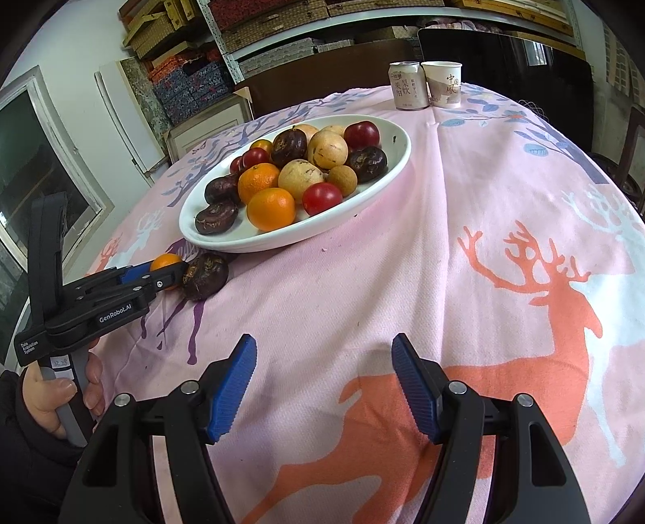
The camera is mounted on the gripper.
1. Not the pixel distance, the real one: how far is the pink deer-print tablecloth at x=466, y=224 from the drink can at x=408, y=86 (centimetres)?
32.5 cm
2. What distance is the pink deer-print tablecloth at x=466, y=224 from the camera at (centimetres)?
15.6 cm
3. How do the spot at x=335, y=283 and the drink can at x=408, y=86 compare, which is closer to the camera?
The spot at x=335, y=283
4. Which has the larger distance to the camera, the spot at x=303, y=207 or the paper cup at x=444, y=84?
The paper cup at x=444, y=84
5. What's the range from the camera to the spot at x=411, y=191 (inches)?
8.0 in
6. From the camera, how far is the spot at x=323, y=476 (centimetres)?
8.4 cm
